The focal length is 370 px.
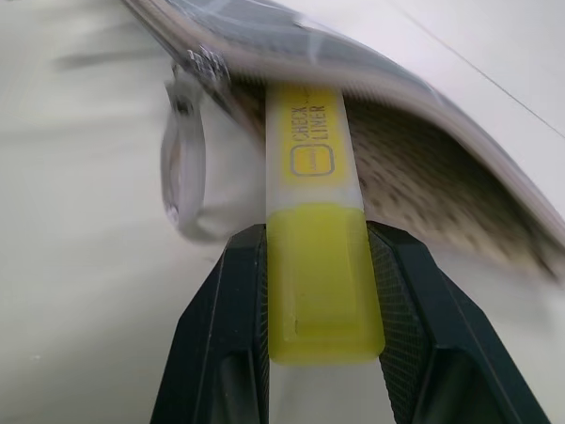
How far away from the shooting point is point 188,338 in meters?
0.06

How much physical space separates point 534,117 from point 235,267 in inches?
11.24

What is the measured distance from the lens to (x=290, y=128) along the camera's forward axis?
0.351ft

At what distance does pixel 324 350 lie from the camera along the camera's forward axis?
0.07 m

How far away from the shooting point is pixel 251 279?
2.68 inches

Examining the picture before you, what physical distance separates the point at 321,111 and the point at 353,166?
2.0 cm

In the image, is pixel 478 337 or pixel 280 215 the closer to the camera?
pixel 478 337

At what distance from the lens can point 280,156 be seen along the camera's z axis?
0.10m

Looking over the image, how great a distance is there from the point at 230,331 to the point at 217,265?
0.61 inches

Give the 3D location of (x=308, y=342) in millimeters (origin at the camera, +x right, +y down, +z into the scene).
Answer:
(5, 26, 73)

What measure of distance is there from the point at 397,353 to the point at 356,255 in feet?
0.08

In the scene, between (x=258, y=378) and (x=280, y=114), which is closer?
(x=258, y=378)

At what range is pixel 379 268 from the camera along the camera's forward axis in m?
0.08

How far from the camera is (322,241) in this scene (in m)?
0.09

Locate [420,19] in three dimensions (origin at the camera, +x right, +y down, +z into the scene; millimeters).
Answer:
(122, -171, 328)

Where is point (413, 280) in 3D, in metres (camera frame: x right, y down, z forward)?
(0.023, 0.012, 0.067)

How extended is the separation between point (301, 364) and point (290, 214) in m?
0.03

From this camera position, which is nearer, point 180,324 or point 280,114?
point 180,324

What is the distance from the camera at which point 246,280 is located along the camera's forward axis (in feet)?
0.22

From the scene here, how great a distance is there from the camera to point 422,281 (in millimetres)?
66
